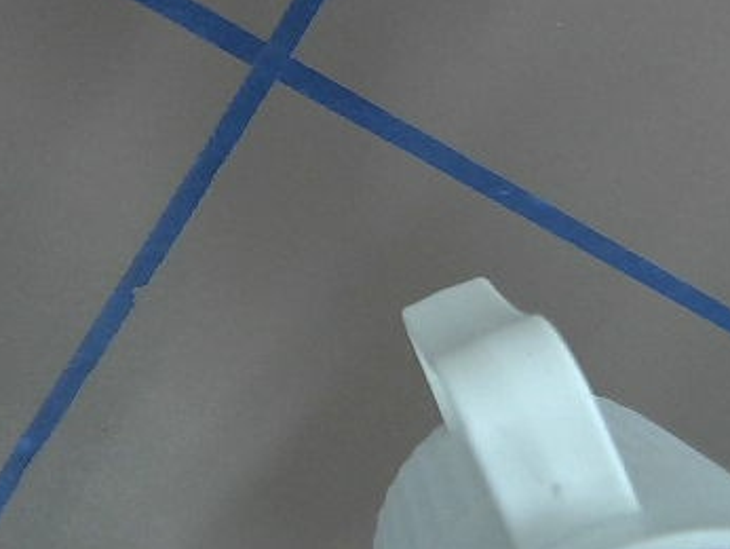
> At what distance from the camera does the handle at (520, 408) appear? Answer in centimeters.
15.7
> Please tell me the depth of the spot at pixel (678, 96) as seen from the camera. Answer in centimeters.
38.3
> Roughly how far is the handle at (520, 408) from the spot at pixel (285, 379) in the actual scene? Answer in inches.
10.0
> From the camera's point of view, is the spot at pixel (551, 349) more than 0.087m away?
Yes
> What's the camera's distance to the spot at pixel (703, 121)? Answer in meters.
0.391
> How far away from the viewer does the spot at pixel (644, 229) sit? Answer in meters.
0.410
